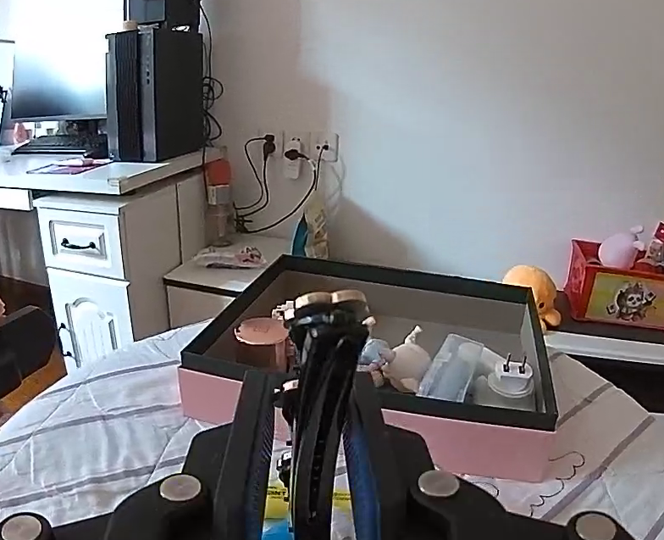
Question: Tell me the distance from the viewpoint to point 527,448. Answer in m. No need to be exact. Number only.
Answer: 0.3

Question: Give me the range from the camera to point 56,456. Answer in m. No need to be exact. Number only.
Answer: 0.3

Question: From the camera, how far is point 209,361 in m? No need to be exact. Number only.
Answer: 0.4

Question: Check whether the distance from the camera to point 345,180 exceeds 2 m. True or false?
Answer: False

Question: what depth is point 157,192 at
Answer in m. No need to be exact. Number only.
Answer: 1.3

Question: What's the camera's distance to point 619,190 in m? No need to be exact. Number only.
Answer: 1.3

